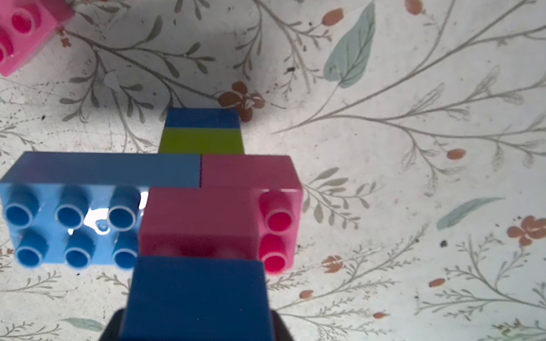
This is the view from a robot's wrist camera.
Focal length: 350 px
From the lens, the loose pink brick at pixel [6, 8] is about 0.103 m away.
The distance from the loose pink brick at pixel [6, 8] to the light-blue bar at pixel [66, 212] is 0.071 m.
Comparing the surface at [71, 41] with the dark blue brick at pixel [197, 298], the object at greater depth is the surface at [71, 41].
The camera is separated from the light-blue bar at pixel [66, 212] by 0.103 m.
The depth at the surface at [433, 278] is 0.227 m.
